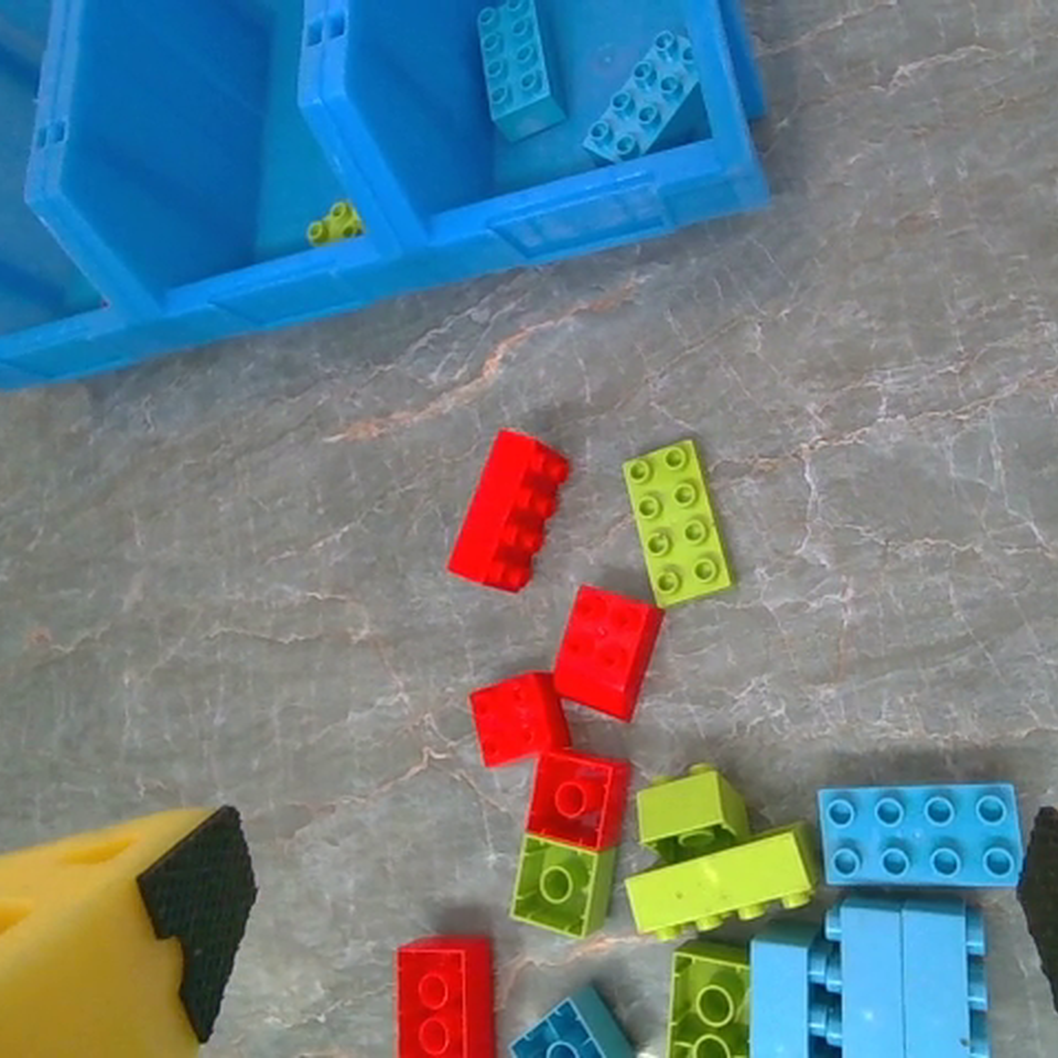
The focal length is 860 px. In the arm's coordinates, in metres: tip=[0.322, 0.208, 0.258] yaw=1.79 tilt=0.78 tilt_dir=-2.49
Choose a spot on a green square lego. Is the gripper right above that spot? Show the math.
Green square lego: pixel (706, 970)
Where the gripper would land: (888, 767)
Offset right in the picture ≈ -0.067 m
Offset up in the picture ≈ -0.071 m
Picture right, in the arm's axes = (cos(yaw), sin(yaw)) = (cos(1.79), sin(1.79)) = (-0.217, 0.976)
Picture up, in the arm's axes = (-sin(yaw), cos(yaw)) = (-0.976, -0.217)
Move = offset right × picture right + offset up × picture up = -0.067 × (-0.217, 0.976) + (-0.071) × (-0.976, -0.217) = (0.084, -0.050) m
New position = tip + move = (0.322, 0.208) + (0.084, -0.050) = (0.406, 0.158) m
Length of the move = √(0.084² + (-0.050)²) = 0.098 m
Lined up (within 0.02 m)? 0.098 ≥ 0.02, so no
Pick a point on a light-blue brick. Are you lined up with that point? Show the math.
Light-blue brick: pixel (889, 836)
Where the gripper would land: (888, 767)
Offset right in the picture ≈ 0.000 m
Offset up in the picture ≈ -0.022 m
Picture right, in the arm's axes = (cos(yaw), sin(yaw)) = (cos(1.79), sin(1.79)) = (-0.217, 0.976)
Picture up, in the arm's axes = (-sin(yaw), cos(yaw)) = (-0.976, -0.217)
Move = offset right × picture right + offset up × picture up = 0.000 × (-0.217, 0.976) + (-0.022) × (-0.976, -0.217) = (0.021, 0.005) m
New position = tip + move = (0.322, 0.208) + (0.021, 0.005) = (0.343, 0.213) m
Length of the move = √(0.021² + 0.005²) = 0.022 m
Lined up (within 0.02 m)? 0.022 ≥ 0.02, so no
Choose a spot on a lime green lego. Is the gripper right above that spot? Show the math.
Lime green lego: pixel (682, 549)
Where the gripper would land: (888, 767)
Offset right in the picture ≈ -0.073 m
Offset up in the picture ≈ 0.084 m
Picture right, in the arm's axes = (cos(yaw), sin(yaw)) = (cos(1.79), sin(1.79)) = (-0.217, 0.976)
Picture up, in the arm's axes = (-sin(yaw), cos(yaw)) = (-0.976, -0.217)
Move = offset right × picture right + offset up × picture up = -0.073 × (-0.217, 0.976) + 0.084 × (-0.976, -0.217) = (-0.066, -0.089) m
New position = tip + move = (0.322, 0.208) + (-0.066, -0.089) = (0.256, 0.119) m
Length of the move = √((-0.066)² + (-0.089)²) = 0.111 m
Lined up (within 0.02 m)? 0.111 ≥ 0.02, so no
